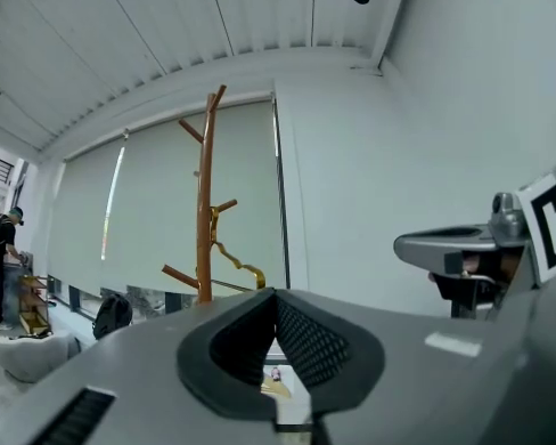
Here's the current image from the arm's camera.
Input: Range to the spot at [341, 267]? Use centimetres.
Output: The range from the camera to the spot at [341, 267] is 89.6 cm.
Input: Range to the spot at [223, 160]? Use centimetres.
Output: The range from the camera to the spot at [223, 160] is 125.8 cm.
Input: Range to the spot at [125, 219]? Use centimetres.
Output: The range from the camera to the spot at [125, 219] is 125.5 cm.
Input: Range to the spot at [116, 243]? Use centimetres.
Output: The range from the camera to the spot at [116, 243] is 122.4 cm.
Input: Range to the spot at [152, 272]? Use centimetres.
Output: The range from the camera to the spot at [152, 272] is 114.9 cm.
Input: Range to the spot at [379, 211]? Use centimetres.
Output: The range from the camera to the spot at [379, 211] is 92.4 cm.
